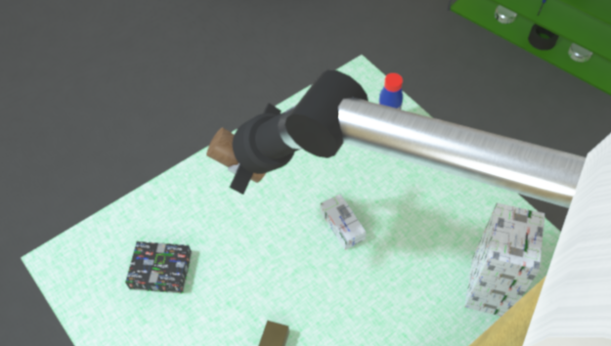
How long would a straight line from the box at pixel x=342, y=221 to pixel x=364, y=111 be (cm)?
46.3 cm
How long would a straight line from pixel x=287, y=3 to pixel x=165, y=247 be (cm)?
184.9 cm
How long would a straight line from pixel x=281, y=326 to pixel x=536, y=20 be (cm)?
187.9 cm
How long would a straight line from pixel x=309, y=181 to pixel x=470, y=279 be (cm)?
32.5 cm
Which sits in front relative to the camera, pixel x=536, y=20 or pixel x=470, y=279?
pixel x=470, y=279
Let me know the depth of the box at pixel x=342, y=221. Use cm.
106.2 cm
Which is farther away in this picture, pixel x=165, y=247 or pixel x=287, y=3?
pixel x=287, y=3
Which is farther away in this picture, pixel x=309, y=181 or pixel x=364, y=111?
pixel x=309, y=181
